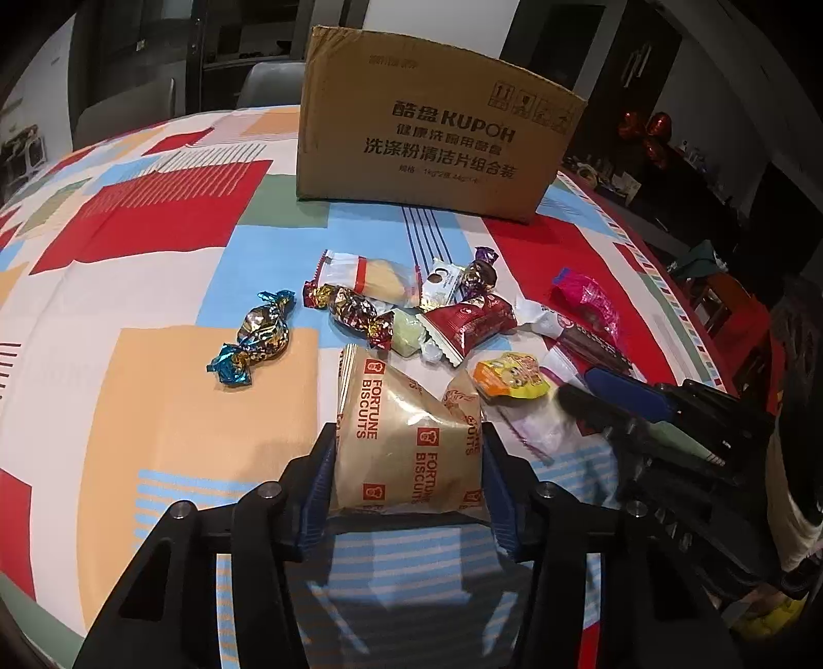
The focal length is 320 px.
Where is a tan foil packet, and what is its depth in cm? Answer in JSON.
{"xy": [407, 449], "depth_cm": 9.7}
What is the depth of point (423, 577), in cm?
10.3
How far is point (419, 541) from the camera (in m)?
0.112
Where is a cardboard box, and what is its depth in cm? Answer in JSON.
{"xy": [404, 119], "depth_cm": 19.1}
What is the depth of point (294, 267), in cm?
18.8
